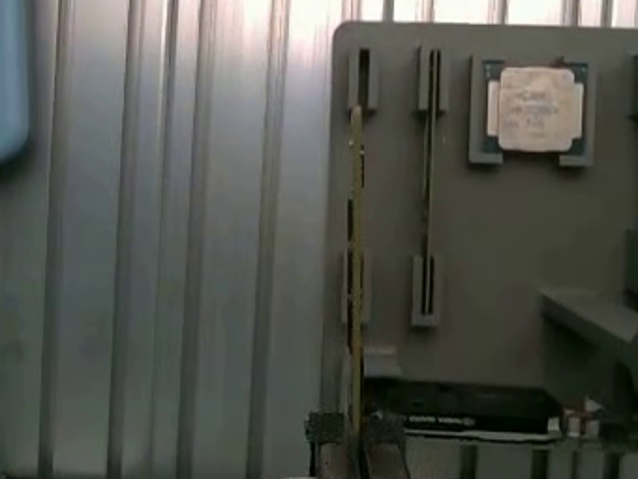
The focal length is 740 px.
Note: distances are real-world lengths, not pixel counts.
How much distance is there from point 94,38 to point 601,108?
27.8 cm

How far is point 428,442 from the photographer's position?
415mm

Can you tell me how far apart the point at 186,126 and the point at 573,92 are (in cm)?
20.7

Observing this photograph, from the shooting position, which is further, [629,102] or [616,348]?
[629,102]

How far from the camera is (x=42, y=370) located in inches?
16.44

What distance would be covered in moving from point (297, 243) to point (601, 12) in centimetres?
20.8

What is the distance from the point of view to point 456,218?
39.6 cm

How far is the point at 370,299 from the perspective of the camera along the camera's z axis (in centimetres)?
39.7

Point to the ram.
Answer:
[355, 209]

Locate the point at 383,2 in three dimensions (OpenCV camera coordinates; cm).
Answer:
(3.5, -12.9, 39.8)

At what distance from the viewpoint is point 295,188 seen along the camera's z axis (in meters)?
0.405

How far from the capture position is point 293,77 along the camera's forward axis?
0.401 metres

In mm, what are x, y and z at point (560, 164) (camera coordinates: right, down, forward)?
(127, -40, 389)

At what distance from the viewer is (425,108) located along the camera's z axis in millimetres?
373

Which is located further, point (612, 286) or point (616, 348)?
point (612, 286)

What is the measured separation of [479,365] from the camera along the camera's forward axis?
1.315 ft

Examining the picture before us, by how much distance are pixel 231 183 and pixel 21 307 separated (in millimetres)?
138

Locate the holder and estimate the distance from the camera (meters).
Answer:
(507, 247), 0.397 meters

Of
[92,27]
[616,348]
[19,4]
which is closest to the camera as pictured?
[616,348]
